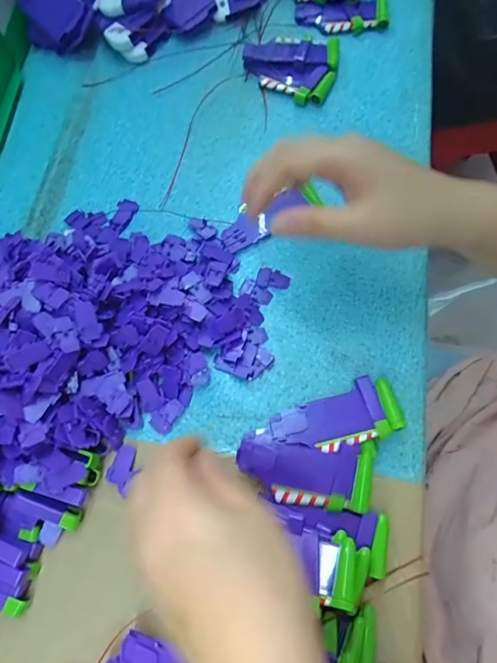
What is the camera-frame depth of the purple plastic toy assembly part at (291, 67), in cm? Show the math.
Edges: (243, 66), (338, 66)
Physical span across the line of sight ≈ 8.9 cm
Apparent span = 338 - 243 = 95 px
Focal length ≈ 430 px
Depth = focal length * physical span / apparent span = 430 * 8.9 / 95 = 40.3 cm
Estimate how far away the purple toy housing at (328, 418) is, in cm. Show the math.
Edges: (273, 439), (389, 384)
Physical span across the line of sight ≈ 9.2 cm
Apparent span = sqrt((389 - 273)^2 + (439 - 384)^2) = 128 px
Depth = focal length * physical span / apparent span = 430 * 9.2 / 128 = 30.9 cm
